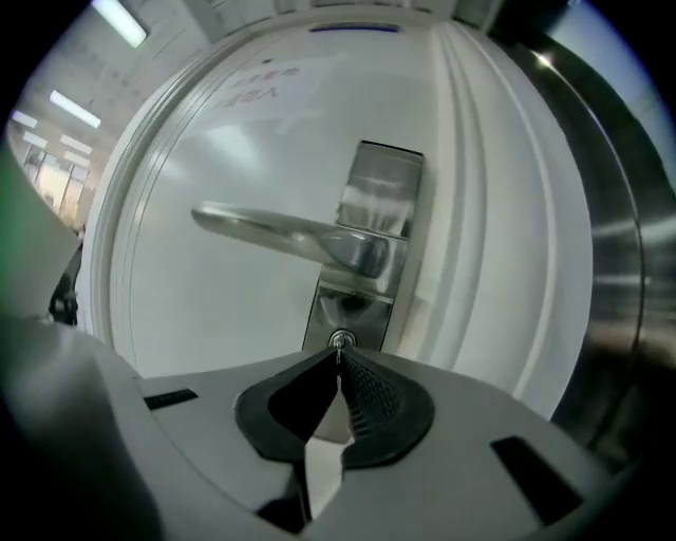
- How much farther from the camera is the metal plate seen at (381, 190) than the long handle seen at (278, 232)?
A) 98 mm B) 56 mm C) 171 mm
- B)
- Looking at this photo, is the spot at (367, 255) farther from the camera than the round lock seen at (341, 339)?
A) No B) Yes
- A)
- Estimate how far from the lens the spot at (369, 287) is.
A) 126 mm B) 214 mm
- A)
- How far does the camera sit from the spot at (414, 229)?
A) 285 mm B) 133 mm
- B)
